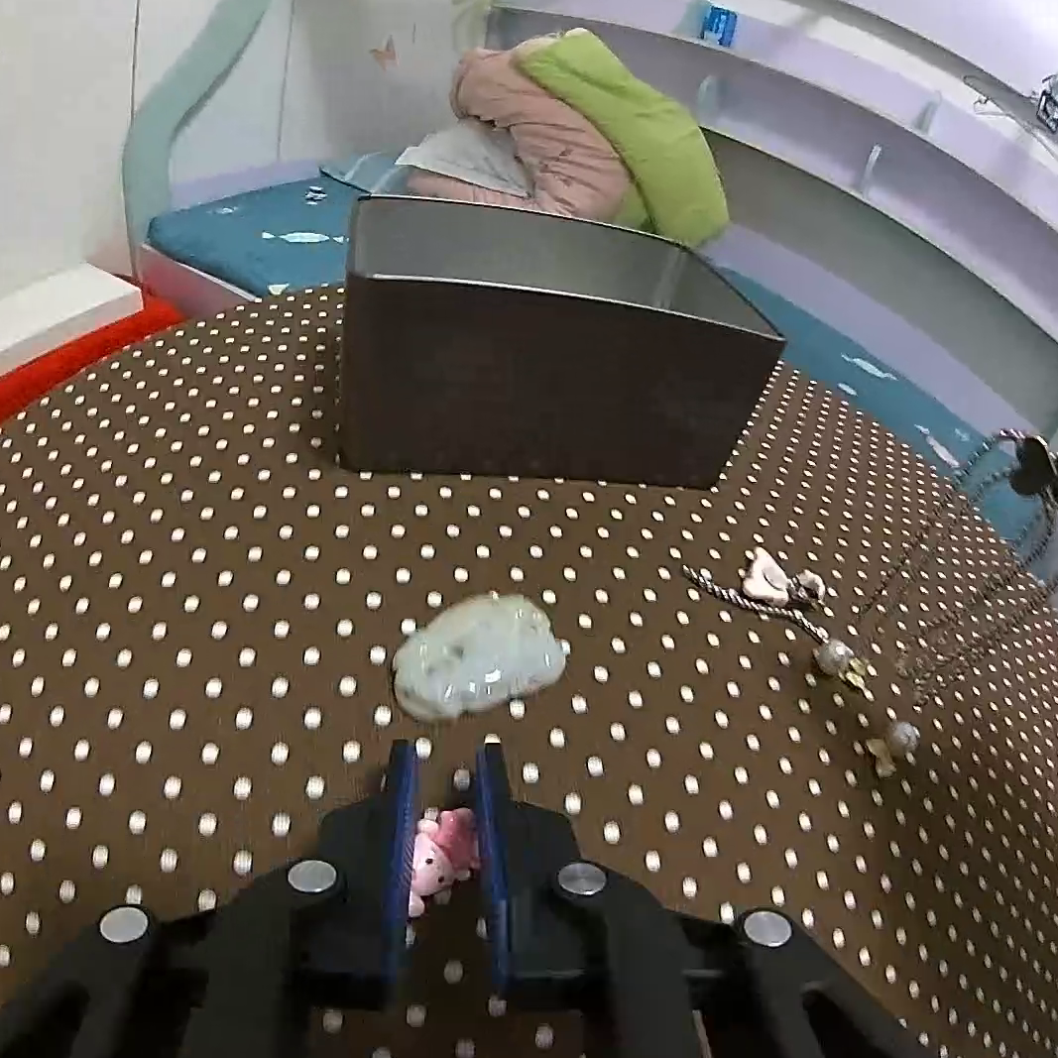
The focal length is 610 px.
(1) When sorting by increasing size, is it an error if the dark box at 507,341 comes earlier than the white charm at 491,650?
Solution: yes
(2) Which of the dark box at 507,341 or the white charm would be the wrong answer to 'which is smaller in real life?'
Solution: the dark box
